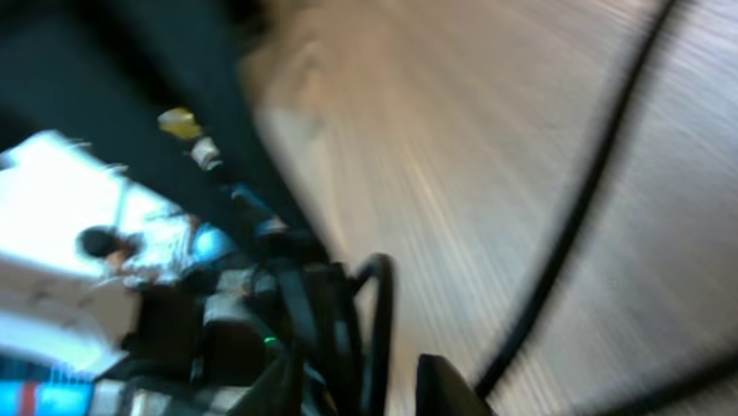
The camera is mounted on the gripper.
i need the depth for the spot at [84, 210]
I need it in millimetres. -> Around 2554 mm.
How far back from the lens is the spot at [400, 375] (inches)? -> Around 11.6 in.
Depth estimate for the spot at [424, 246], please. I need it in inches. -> Around 11.9 in.
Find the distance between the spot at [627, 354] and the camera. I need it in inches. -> Around 6.8 in.
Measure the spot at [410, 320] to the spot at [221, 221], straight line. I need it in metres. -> Around 0.220 m.
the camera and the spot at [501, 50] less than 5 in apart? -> No.
